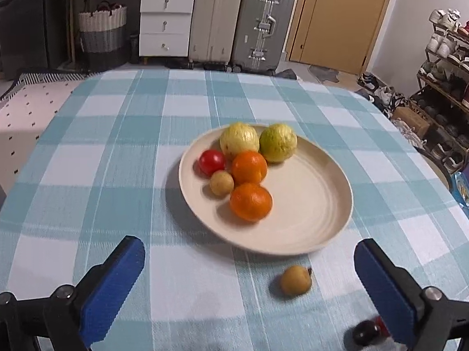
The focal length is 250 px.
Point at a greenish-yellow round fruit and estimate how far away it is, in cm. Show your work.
Location: (277, 139)
Edge pixels: (277, 123), (280, 162)
Size in the image = √((280 - 277)² + (162 - 123)²) = 39 px
Real size ≈ 4.9 cm
Depth = focal length × real size / size in the image = 250 × 4.9 / 39 = 31.4 cm
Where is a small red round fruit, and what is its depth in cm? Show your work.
Location: (211, 161)
Edge pixels: (199, 167), (223, 155)
Size in the image = √((223 - 199)² + (167 - 155)²) = 27 px
Real size ≈ 3.1 cm
Depth = focal length × real size / size in the image = 250 × 3.1 / 27 = 28.7 cm
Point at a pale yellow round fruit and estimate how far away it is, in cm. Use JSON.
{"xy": [296, 281], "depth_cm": 19.7}
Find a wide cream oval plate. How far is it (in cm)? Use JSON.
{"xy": [309, 189], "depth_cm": 31.4}
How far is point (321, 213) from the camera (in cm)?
28.5
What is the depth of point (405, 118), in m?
1.460
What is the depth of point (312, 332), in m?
0.181
